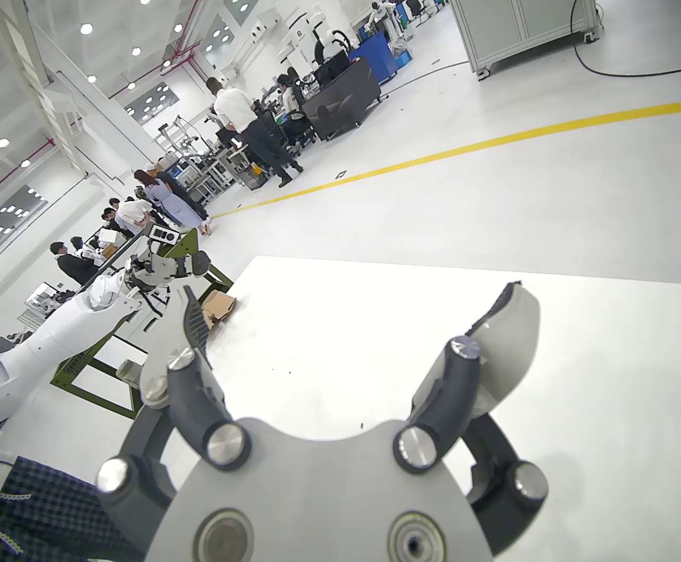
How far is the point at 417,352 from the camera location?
0.335 m

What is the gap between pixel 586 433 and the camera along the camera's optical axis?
19.3 cm

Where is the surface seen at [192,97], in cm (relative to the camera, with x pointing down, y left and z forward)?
(-346.5, 297.7, 501.9)

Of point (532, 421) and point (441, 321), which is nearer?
point (532, 421)

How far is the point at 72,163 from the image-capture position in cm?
406.5

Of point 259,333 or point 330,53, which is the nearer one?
point 259,333

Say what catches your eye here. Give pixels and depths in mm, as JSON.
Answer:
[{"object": "grey metal cabinet", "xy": [525, 26], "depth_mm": 1724}]

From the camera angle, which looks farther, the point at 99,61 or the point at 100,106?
the point at 99,61

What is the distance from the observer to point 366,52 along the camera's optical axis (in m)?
3.271

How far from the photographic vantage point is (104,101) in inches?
132.37

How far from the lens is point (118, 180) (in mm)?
4503

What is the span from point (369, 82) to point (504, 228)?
8.252ft

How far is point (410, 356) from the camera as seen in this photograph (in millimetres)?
339

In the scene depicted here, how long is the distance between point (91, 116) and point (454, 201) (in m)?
4.877

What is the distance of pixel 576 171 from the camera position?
43.14 inches

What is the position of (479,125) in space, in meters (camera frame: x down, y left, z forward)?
(-1.033, -1.045, 1.805)

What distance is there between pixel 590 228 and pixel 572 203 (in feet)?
0.562

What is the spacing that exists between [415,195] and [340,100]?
179.2cm
